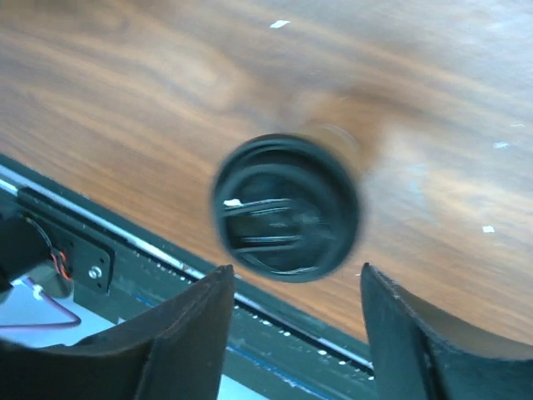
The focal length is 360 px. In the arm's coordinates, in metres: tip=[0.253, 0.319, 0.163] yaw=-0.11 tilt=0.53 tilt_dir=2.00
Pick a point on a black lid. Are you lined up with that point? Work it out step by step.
Black lid: at (287, 210)
Going straight down, the gripper lands at: (319, 228)
Gap right in the image ≈ -0.017 m
Gap up in the image ≈ 0.008 m
Image right, in the arm's axes = (cos(yaw), sin(yaw)) = (cos(-0.11), sin(-0.11)) = (0.994, -0.110)
Image up, in the arm's axes = (-sin(yaw), cos(yaw)) = (0.110, 0.994)
Move = gap right · image right + gap up · image up = -0.017 · (0.994, -0.110) + 0.008 · (0.110, 0.994) = (-0.016, 0.010) m
Target = tip + move = (0.253, 0.319) + (-0.016, 0.010) = (0.237, 0.329) m
Length of the move = √((-0.016)² + 0.010²) = 0.019 m
Lined up (within 0.02 m)? 0.019 < 0.02, so yes
